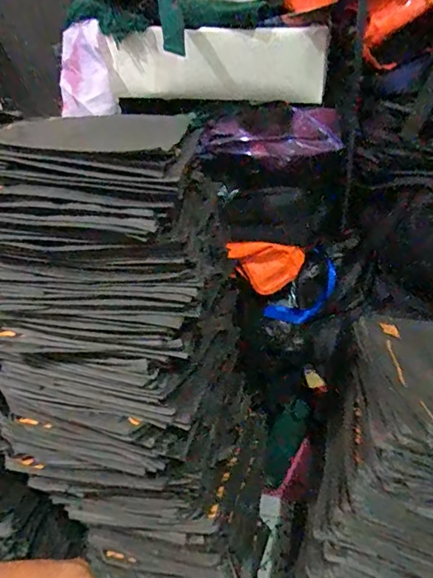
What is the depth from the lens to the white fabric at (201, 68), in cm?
77.1
